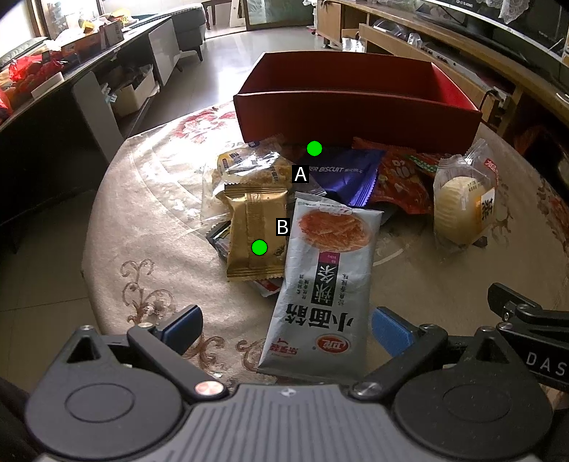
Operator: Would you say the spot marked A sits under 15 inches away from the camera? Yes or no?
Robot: yes
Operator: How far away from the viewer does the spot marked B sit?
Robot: 7.6 inches
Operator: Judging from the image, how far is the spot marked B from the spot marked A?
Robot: 5.6 inches
